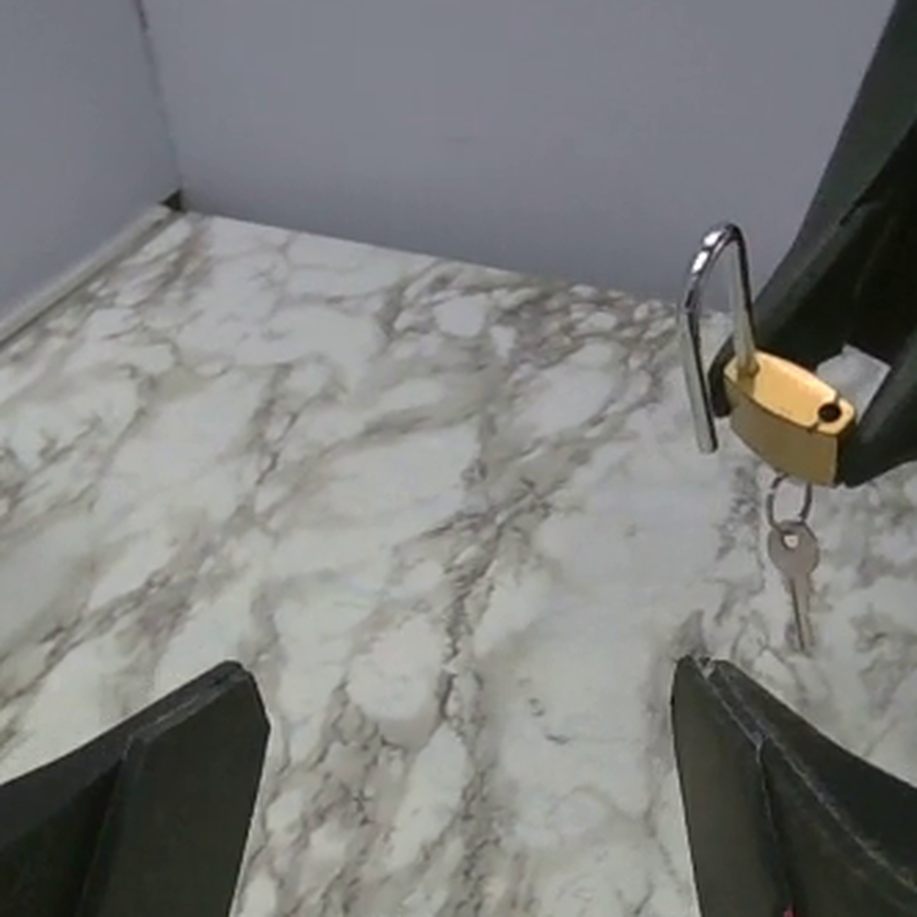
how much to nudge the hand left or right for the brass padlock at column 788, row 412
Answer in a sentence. The side offset from the fingertips to the brass padlock at column 788, row 412 works out to 2.6 inches right.
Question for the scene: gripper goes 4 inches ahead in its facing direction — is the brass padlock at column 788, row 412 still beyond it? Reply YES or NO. NO
